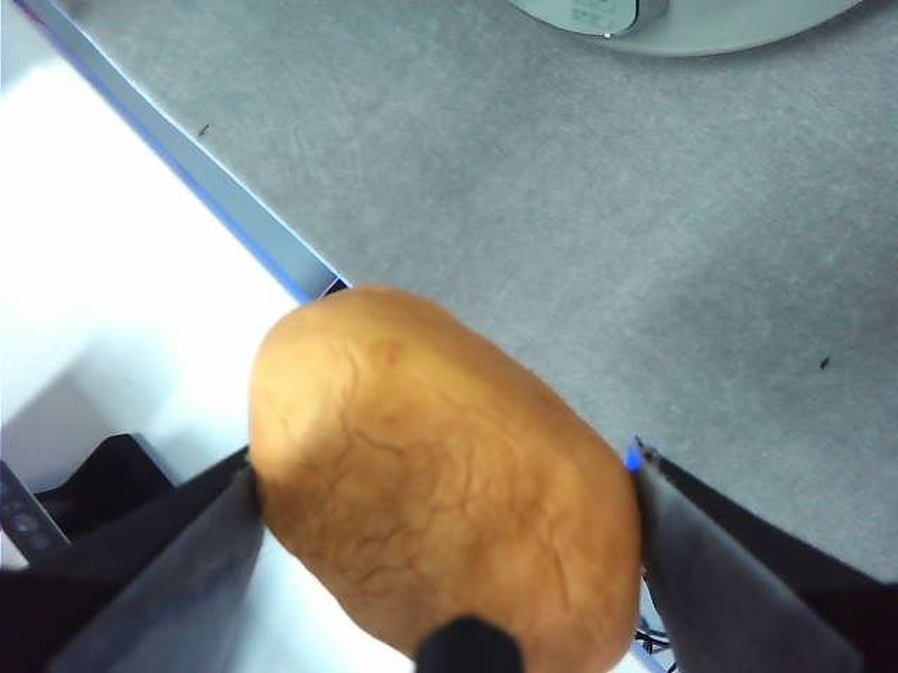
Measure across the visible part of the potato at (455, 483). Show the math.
True size ≈ 5.0 cm
Endpoints: (341, 603), (547, 387)
Size in pixels = √((547 - 341)² + (603 - 387)²) = 298 px
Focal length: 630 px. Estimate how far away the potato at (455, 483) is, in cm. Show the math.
Depth = focal length · true size / size in pixels = 630 · 5.0 / 298 = 10.6 cm
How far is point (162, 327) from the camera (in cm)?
37.4
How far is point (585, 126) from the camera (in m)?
0.32
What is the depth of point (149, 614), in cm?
8.3
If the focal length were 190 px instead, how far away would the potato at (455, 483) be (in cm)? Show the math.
Depth = focal length · true size / size in pixels = 190 · 5.0 / 298 = 3.2 cm
